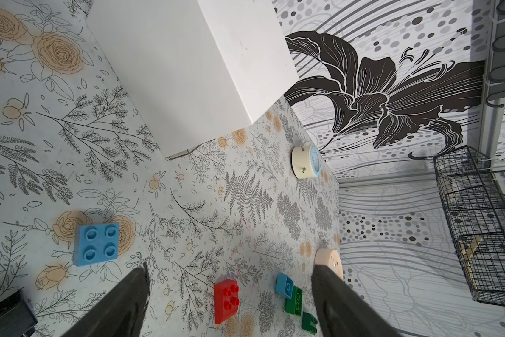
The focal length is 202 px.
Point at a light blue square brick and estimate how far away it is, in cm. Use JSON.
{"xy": [96, 243], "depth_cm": 18.4}
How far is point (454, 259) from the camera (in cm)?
60.6
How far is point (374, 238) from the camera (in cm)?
75.7
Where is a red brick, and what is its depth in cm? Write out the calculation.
Position in the image: (226, 299)
Endpoints: (214, 302), (239, 301)
Apparent size = sqrt((239 - 214)^2 + (302 - 301)^2) = 25 px
Actual size: about 3.6 cm
Depth = focal length * actual size / apparent size = 202 * 3.6 / 25 = 29.1 cm
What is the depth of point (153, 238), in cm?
24.2
